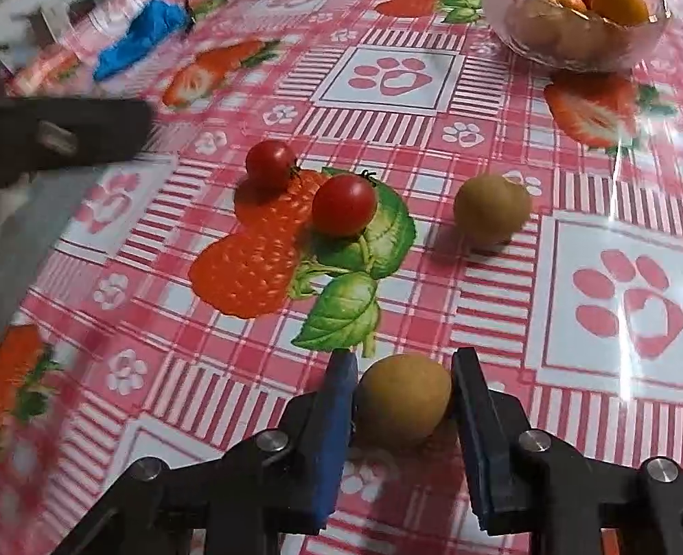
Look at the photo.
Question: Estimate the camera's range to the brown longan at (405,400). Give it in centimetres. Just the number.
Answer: 10.3

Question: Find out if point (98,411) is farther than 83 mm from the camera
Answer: Yes.

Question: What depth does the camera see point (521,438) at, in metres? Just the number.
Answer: 0.075

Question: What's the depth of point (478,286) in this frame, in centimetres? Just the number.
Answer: 14.0

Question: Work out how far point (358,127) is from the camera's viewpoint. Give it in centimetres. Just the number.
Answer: 19.7

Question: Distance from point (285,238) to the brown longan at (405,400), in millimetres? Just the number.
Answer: 87

